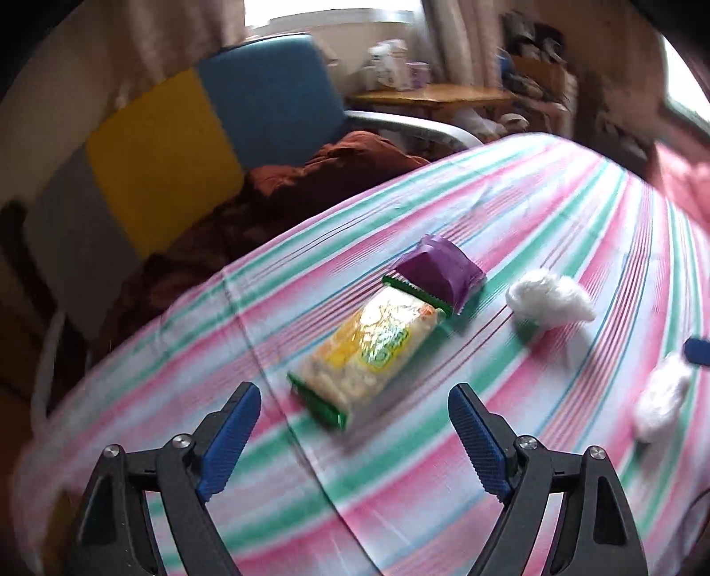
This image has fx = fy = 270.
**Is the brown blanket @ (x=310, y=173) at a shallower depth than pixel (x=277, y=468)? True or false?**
False

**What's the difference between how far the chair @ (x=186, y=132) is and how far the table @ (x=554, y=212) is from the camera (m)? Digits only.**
0.265

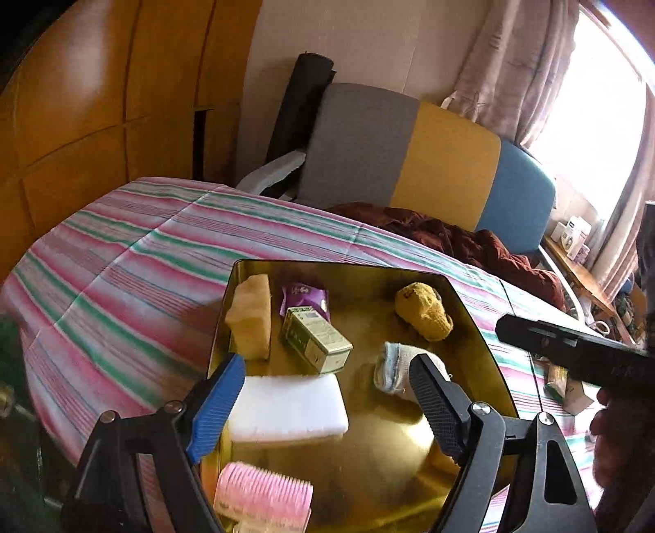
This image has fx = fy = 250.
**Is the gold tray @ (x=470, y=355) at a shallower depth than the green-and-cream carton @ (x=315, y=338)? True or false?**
False

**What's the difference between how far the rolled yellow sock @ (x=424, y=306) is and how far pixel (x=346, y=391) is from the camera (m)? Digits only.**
0.042

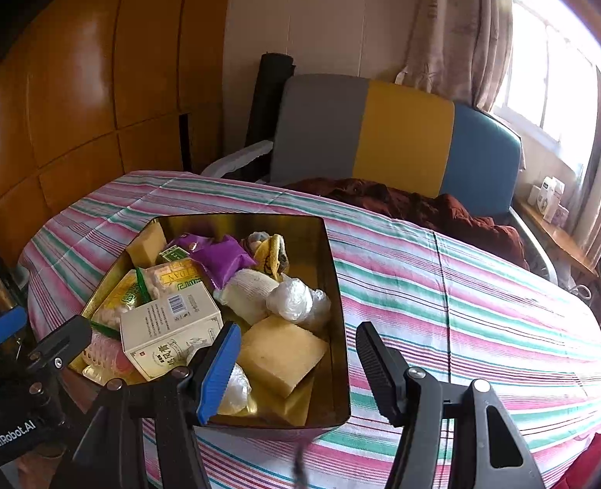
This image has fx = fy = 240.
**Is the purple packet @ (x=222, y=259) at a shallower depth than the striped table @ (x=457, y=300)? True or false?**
True

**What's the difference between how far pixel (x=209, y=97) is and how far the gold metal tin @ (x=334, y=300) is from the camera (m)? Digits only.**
0.893

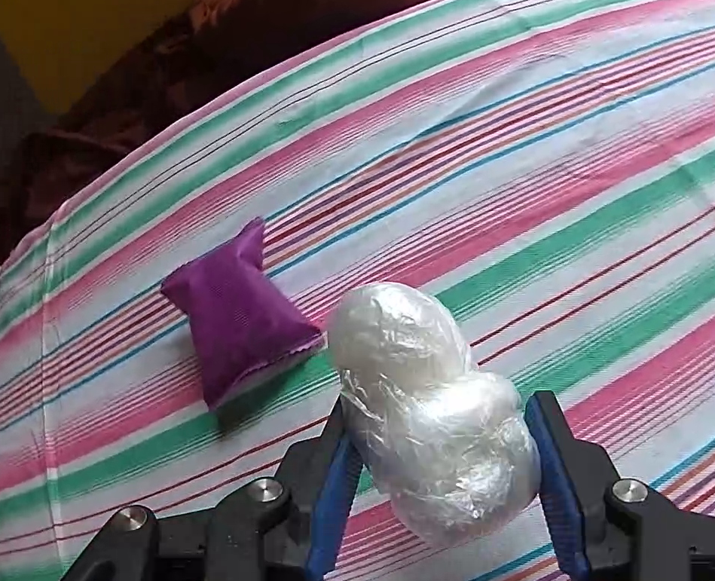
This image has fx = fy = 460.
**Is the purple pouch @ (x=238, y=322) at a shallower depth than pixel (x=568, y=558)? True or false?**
False

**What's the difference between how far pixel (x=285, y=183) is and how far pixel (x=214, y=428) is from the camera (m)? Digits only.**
0.042

